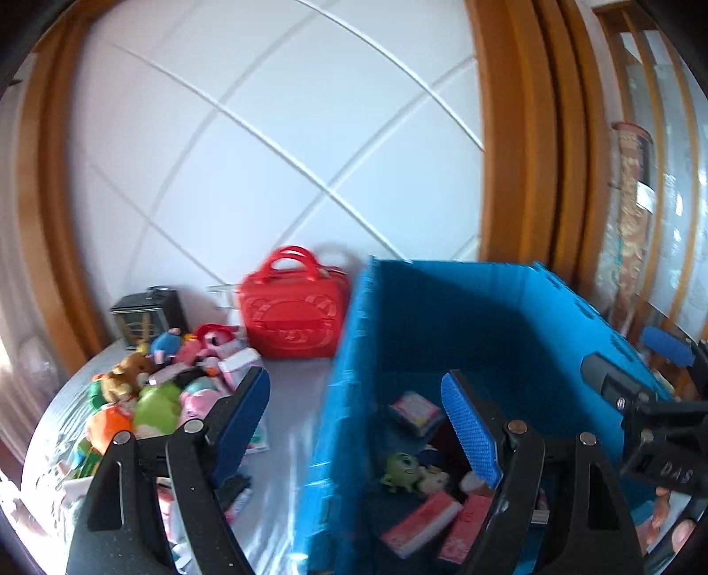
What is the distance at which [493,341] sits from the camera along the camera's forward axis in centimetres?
60.6

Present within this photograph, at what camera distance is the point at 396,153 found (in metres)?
0.653

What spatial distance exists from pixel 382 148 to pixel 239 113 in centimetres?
41.4

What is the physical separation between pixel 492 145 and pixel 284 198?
0.574 m

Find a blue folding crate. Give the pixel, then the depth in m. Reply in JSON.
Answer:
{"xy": [443, 270], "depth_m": 0.560}

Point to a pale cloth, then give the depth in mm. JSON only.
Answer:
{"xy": [292, 398], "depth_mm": 603}

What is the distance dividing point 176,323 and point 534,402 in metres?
1.034

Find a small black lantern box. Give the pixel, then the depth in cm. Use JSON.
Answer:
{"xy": [146, 314], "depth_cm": 69.0}

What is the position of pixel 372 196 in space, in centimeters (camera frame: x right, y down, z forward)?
(5.4, -28.1, 70.5)

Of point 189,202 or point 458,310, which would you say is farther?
point 189,202

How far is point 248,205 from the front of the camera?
2.281 ft

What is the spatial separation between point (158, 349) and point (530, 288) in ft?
2.989

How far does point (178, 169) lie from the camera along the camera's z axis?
0.622 meters

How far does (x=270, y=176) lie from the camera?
66.3cm

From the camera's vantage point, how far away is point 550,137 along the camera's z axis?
0.480 metres

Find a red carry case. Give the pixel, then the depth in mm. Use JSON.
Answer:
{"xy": [292, 323], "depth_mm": 667}

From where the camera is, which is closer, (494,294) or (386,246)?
(494,294)

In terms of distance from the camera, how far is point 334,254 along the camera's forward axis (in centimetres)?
77.3

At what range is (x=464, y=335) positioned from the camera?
2.006 feet

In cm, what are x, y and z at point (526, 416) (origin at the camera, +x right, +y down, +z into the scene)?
(37.7, 25.2, 46.2)

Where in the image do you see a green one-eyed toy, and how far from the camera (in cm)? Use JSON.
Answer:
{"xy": [401, 469], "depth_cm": 37.8}
